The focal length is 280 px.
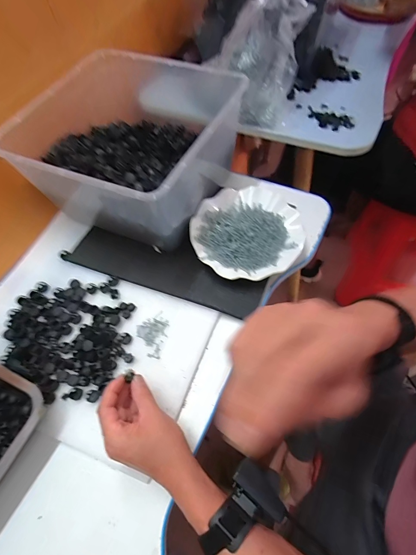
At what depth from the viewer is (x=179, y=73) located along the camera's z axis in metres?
0.588

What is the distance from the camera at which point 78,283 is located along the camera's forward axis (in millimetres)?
493

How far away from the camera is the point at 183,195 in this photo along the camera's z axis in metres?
0.498

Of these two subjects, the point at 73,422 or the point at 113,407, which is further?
the point at 73,422

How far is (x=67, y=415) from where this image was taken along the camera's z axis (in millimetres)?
375

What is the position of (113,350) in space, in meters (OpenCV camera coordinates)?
(-0.138, 0.113, 0.412)

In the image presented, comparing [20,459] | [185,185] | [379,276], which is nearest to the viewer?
[20,459]

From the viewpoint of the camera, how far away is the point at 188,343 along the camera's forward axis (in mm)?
419

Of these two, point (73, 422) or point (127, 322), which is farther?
point (127, 322)

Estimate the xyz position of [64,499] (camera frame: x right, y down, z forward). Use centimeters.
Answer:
(-18.2, 28.5, 33.0)

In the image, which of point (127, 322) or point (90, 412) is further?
point (127, 322)

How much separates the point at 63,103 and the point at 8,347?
0.491 meters

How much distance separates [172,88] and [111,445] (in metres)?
0.639

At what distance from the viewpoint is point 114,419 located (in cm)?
30.3

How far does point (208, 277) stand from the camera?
0.460m

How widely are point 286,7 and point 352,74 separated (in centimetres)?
23.8

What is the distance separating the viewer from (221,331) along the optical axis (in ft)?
1.392

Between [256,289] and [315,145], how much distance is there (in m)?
0.297

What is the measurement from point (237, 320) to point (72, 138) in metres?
0.429

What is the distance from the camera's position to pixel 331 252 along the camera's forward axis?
48.25 inches

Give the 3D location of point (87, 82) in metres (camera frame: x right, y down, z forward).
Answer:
(-0.231, -0.366, 0.637)

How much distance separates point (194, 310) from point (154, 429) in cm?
18.8

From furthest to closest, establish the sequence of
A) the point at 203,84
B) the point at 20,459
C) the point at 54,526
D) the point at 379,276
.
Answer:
the point at 379,276
the point at 203,84
the point at 20,459
the point at 54,526
